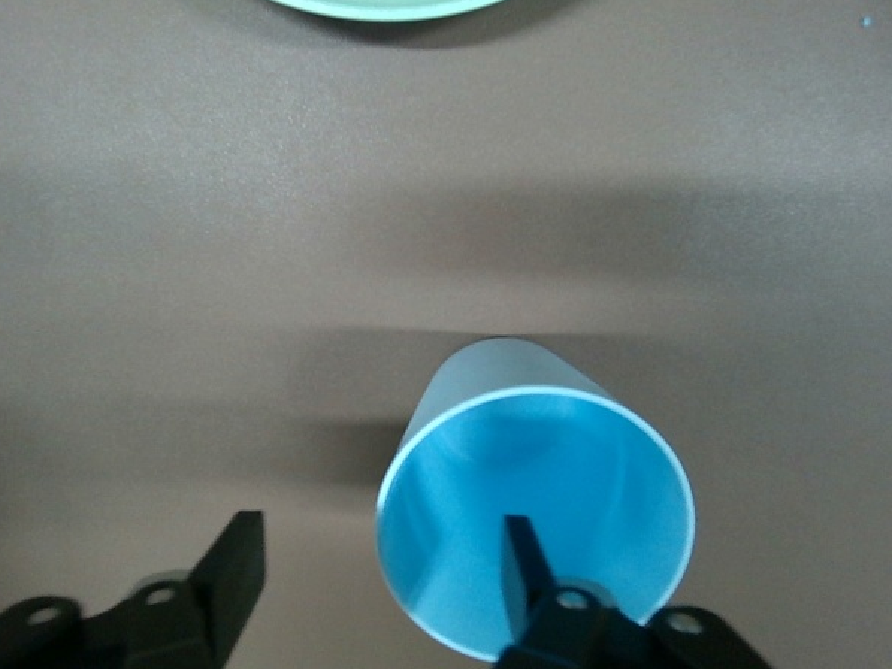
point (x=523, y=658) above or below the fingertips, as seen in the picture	below
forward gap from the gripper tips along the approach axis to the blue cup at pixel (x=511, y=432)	5.7 cm
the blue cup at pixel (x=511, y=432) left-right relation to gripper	right
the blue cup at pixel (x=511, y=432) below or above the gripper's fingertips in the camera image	above
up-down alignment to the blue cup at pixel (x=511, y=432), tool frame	up by 2.3 cm
